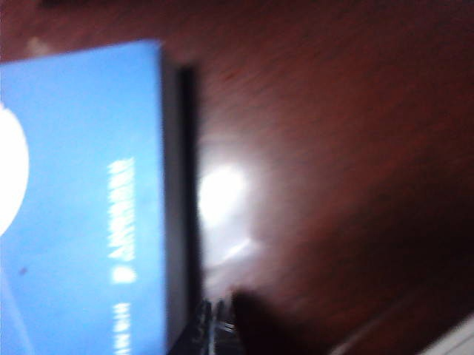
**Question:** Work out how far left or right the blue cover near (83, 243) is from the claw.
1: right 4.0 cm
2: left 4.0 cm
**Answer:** 2

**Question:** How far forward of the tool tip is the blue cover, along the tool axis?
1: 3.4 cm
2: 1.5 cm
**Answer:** 2

